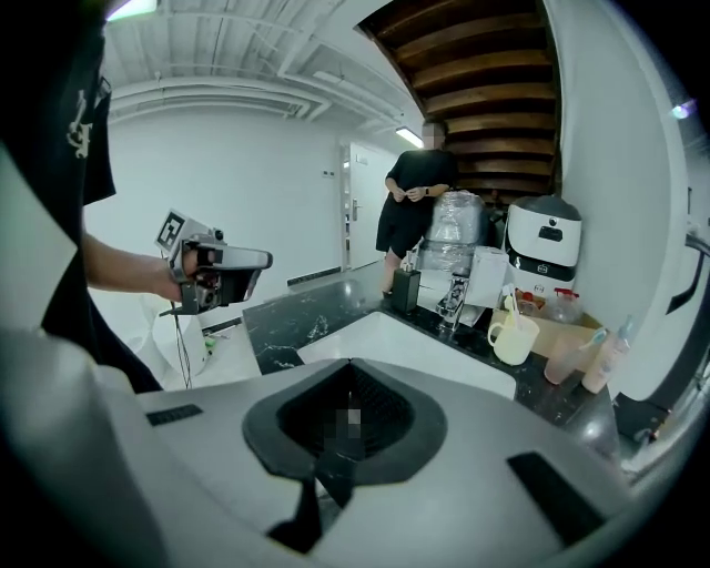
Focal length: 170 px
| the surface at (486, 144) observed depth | 117.7 cm |
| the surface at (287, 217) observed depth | 199.5 cm |
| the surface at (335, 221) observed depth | 250.6 cm |
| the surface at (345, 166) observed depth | 232.2 cm |
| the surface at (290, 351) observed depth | 36.4 cm |
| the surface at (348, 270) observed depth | 286.9 cm |
